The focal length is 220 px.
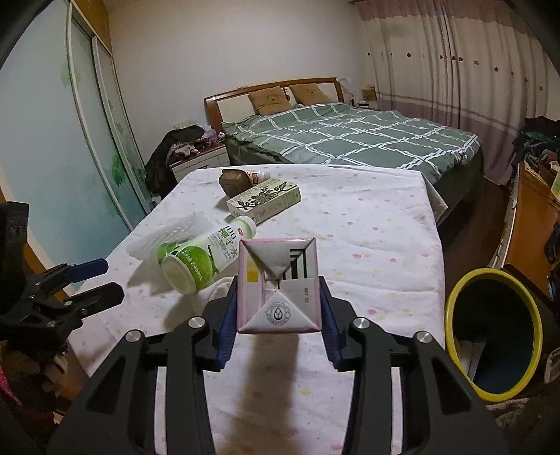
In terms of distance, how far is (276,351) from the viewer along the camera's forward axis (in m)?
0.191

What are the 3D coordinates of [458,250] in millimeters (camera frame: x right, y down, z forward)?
(1313, 153, 1146)

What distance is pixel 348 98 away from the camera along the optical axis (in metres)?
2.806

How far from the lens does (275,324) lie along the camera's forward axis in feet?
0.300

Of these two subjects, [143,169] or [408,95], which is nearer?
[143,169]

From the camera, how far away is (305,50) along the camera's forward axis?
2.173 m

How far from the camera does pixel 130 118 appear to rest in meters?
1.701

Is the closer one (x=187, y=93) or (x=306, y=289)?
(x=306, y=289)

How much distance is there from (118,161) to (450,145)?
2372 mm

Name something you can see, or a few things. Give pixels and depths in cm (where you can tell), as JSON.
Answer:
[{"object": "pink strawberry milk carton", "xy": [278, 283], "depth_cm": 10.2}, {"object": "yellow-rimmed dark bin", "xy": [497, 336]}]

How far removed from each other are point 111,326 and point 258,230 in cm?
29.4

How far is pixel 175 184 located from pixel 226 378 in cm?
215.5

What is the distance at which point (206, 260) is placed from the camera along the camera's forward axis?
0.226m

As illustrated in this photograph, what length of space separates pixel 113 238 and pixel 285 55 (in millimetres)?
2799

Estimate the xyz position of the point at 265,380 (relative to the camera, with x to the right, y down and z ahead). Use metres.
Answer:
(-0.012, 0.143, 0.166)

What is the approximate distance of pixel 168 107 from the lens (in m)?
1.867

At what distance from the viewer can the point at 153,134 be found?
75.89 inches

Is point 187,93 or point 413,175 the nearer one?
point 413,175
